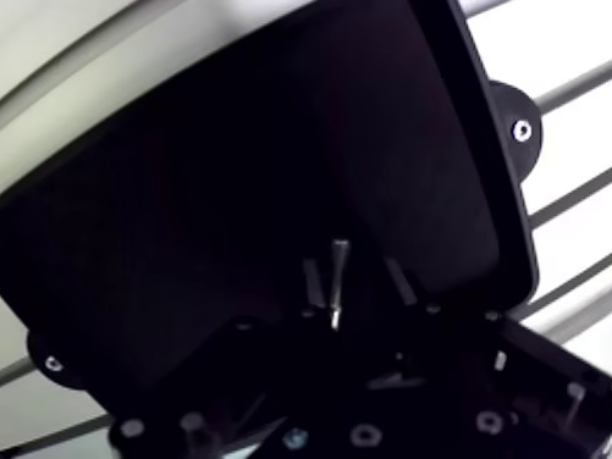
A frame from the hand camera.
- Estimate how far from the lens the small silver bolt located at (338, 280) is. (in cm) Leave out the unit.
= 17.6
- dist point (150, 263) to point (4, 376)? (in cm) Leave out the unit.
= 13.0
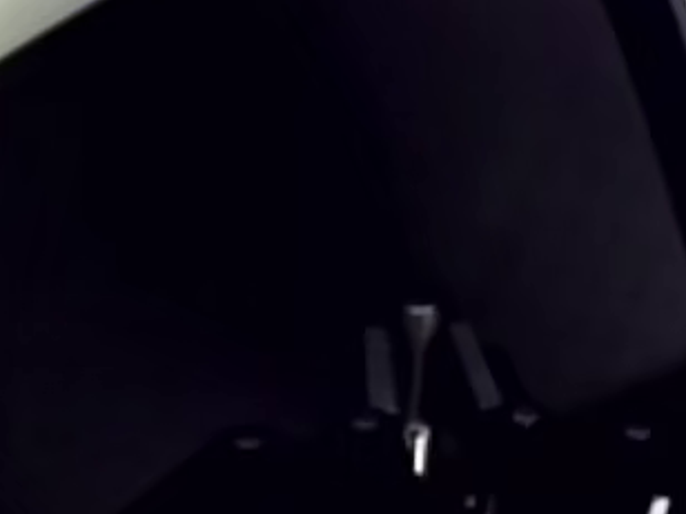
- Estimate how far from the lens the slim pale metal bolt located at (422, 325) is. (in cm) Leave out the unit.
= 17.2
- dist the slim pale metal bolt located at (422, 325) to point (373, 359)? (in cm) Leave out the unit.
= 1.3
